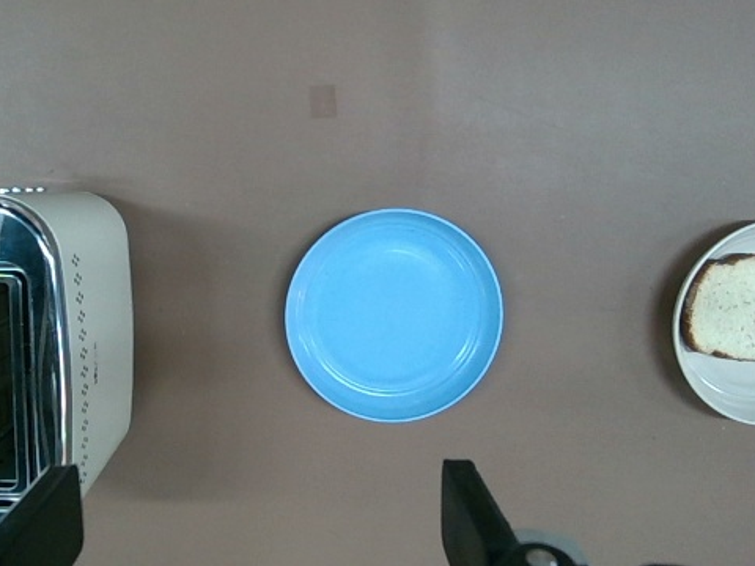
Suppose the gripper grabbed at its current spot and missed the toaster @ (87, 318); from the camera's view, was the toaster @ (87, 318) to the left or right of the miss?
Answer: left
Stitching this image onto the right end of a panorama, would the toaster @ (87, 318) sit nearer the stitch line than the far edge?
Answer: yes
